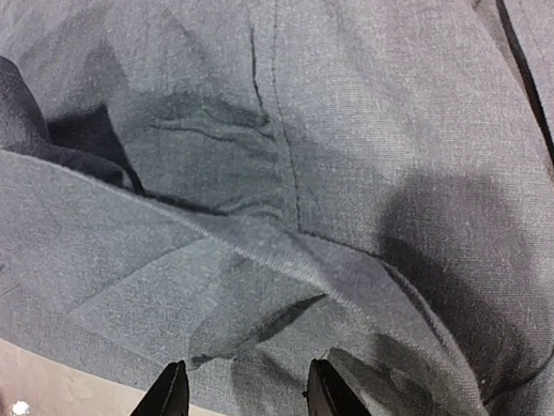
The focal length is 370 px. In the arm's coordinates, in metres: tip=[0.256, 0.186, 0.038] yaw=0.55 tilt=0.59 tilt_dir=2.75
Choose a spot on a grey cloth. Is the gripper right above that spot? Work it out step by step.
Grey cloth: pixel (249, 157)
Where the gripper would land: (271, 351)
Offset right in the picture ≈ -0.007 m
Offset up in the picture ≈ 0.064 m
Picture right, in the arm's axes = (cos(yaw), sin(yaw)) = (cos(0.55), sin(0.55)) = (0.853, 0.523)
Picture up, in the arm's axes = (-sin(yaw), cos(yaw)) = (-0.523, 0.853)
Move = offset right × picture right + offset up × picture up = -0.007 × (0.853, 0.523) + 0.064 × (-0.523, 0.853) = (-0.039, 0.051) m
Goal = tip + move = (0.256, 0.186) + (-0.039, 0.051) = (0.217, 0.237) m
Distance to move = √((-0.039)² + 0.051²) = 0.064 m
Lined up (within 0.02 m)? 0.064 ≥ 0.02, so no
